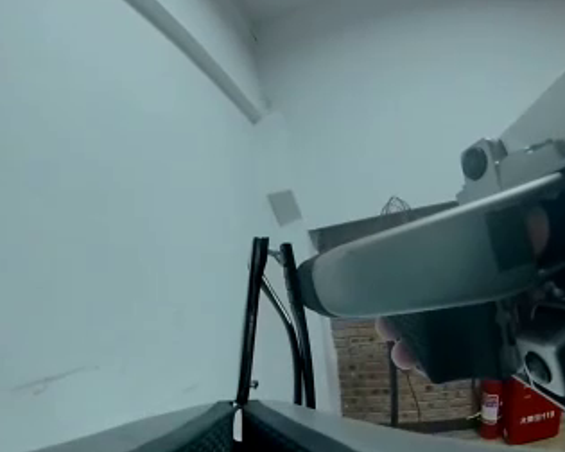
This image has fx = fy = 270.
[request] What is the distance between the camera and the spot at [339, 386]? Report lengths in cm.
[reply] ~167.9 cm
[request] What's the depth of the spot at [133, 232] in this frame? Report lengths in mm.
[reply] ~579 mm
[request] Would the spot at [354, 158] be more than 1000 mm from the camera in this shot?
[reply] yes
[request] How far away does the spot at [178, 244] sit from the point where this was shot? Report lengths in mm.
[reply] ~735 mm
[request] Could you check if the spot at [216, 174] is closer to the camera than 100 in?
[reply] yes
